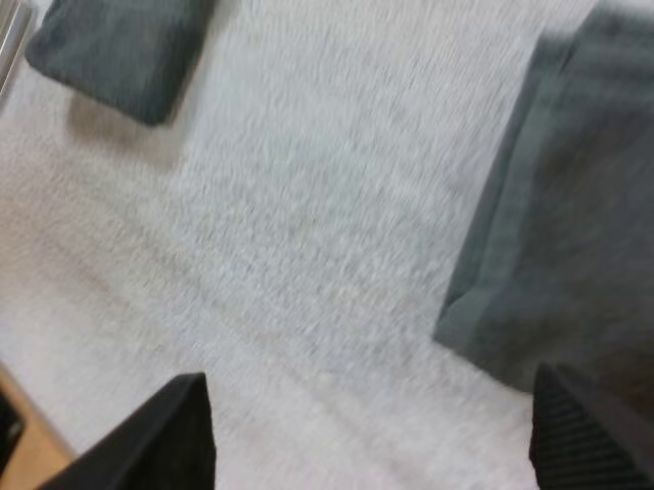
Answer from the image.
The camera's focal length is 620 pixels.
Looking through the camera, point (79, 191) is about 442 millimeters away.
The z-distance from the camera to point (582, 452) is 99 millimeters.
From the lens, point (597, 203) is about 262 millimeters away.
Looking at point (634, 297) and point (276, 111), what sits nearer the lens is point (634, 297).
